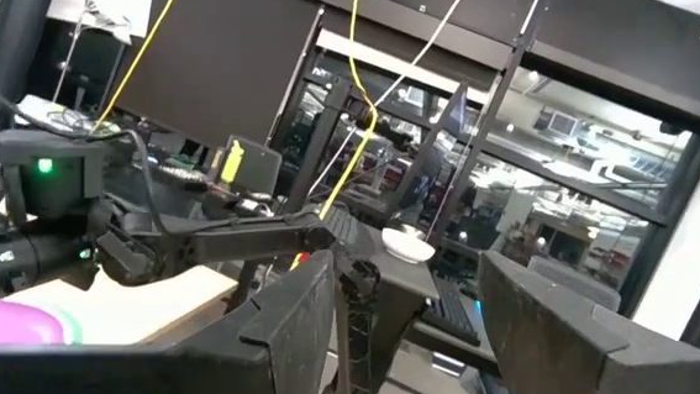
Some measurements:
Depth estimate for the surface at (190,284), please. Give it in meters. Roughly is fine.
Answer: 1.12
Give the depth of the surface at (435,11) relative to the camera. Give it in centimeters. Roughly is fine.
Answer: 265
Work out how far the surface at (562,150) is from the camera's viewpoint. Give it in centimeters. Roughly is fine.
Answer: 301
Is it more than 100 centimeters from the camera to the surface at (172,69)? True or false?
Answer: True.
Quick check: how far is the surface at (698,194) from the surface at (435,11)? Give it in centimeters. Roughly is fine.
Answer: 217
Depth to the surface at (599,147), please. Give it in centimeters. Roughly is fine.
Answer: 295
